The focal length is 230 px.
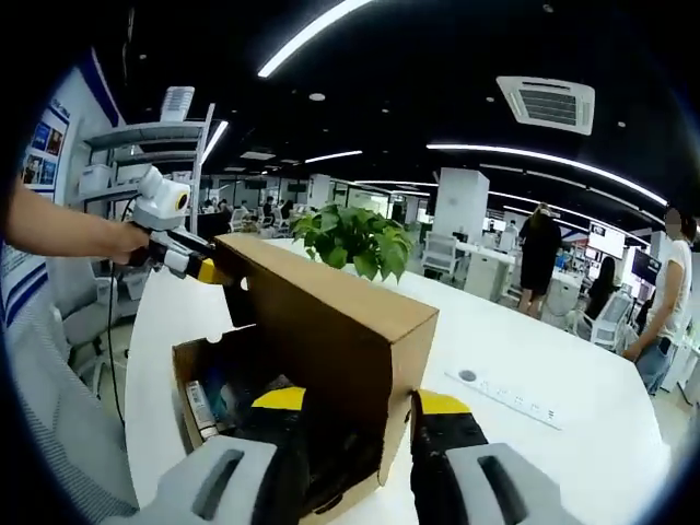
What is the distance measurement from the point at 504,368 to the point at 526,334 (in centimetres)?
28.6

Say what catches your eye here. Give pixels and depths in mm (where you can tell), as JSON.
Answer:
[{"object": "open box", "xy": [197, 366], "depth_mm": 280}, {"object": "lid", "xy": [328, 312]}]

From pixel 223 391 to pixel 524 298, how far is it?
114.88 inches

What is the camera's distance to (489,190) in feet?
17.757

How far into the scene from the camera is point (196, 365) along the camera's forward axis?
0.279m

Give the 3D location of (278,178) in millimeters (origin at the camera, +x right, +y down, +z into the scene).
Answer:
(-2238, -2838, 5632)

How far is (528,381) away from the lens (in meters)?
0.391

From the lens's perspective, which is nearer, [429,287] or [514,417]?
[514,417]

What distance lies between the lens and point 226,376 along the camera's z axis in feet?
0.980

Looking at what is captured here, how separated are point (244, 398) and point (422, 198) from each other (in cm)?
608.3

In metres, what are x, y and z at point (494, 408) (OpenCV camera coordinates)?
(0.247, 0.232, 0.324)

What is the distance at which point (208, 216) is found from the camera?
2.264 metres

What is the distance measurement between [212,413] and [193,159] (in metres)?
3.717

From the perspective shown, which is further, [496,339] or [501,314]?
[501,314]

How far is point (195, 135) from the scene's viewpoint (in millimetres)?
1517

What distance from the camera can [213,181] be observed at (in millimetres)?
4957

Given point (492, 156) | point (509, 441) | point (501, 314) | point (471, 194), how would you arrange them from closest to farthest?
point (509, 441) < point (501, 314) < point (492, 156) < point (471, 194)

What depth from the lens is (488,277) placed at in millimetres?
2745
